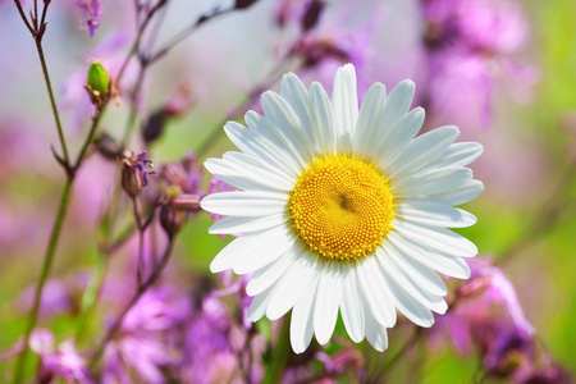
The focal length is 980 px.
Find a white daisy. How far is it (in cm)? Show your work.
Location: (344, 210)
Edge pixels: (263, 95), (432, 323)
Span in the image = sqrt((432 - 263)^2 + (323 - 95)^2) = 284 px
Physical span ≈ 5.0 cm
Depth = focal length * physical span / span in the image = 980 * 5.0 / 284 = 17.3 cm
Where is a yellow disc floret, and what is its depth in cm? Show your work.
Location: (342, 208)
Edge pixels: (314, 160), (369, 254)
Span in the image = sqrt((369 - 314)^2 + (254 - 160)^2) = 109 px
Physical span ≈ 2.0 cm
Depth = focal length * physical span / span in the image = 980 * 2.0 / 109 = 18.0 cm
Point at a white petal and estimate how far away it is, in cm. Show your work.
Location: (344, 106)
Edge pixels: (344, 152), (346, 64)
Span in the image = sqrt((346 - 344)^2 + (152 - 64)^2) = 88 px
Physical span ≈ 1.5 cm
Depth = focal length * physical span / span in the image = 980 * 1.5 / 88 = 16.7 cm
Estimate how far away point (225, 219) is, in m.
0.170
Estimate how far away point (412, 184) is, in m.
0.175
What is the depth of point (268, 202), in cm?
17.6
